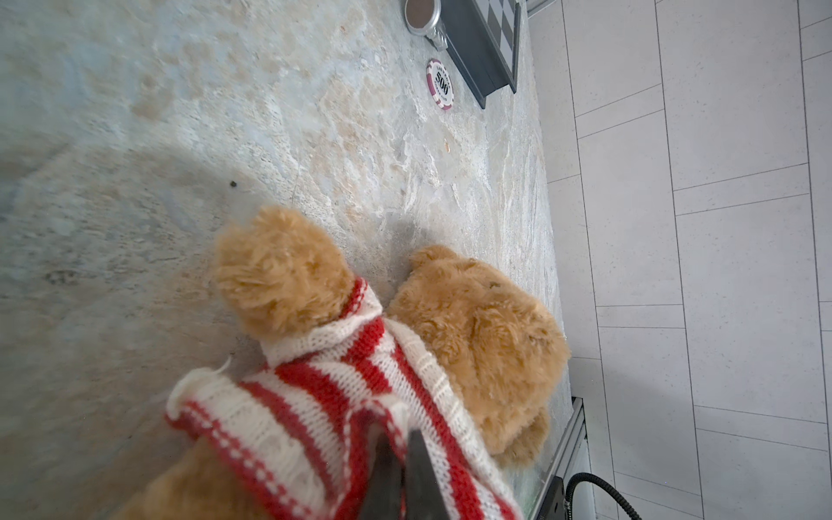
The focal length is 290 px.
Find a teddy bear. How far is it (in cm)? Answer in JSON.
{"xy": [431, 360], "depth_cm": 11.6}
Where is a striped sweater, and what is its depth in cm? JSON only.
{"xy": [351, 381], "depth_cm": 9.7}
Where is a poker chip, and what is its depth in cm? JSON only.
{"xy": [440, 85], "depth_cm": 26.7}
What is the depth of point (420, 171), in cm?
23.8
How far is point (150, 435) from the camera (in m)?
0.104
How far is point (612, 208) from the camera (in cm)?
52.6
